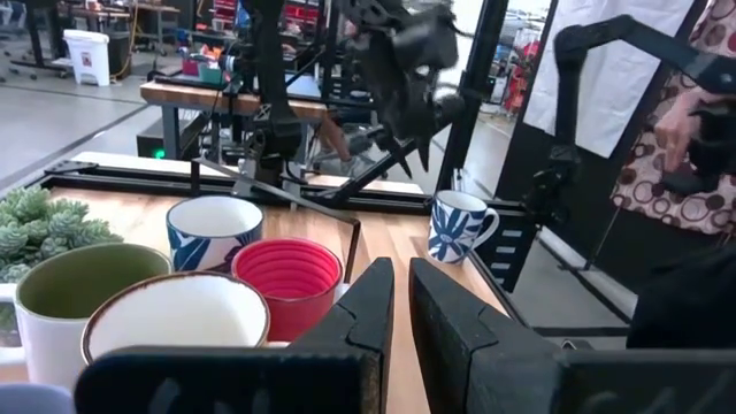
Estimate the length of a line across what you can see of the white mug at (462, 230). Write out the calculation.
Physical span ≈ 11.5 cm
Edge pixels: (456, 262), (470, 194)
Apparent span = √((470 − 456)² + (262 − 194)²) = 69 px
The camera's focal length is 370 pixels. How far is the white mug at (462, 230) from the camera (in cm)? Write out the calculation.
Distance = focal length × physical span / apparent span = 370 × 11.5 / 69 = 61.7 cm
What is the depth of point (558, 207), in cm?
83.0
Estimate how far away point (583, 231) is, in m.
2.418
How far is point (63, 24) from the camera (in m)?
5.017
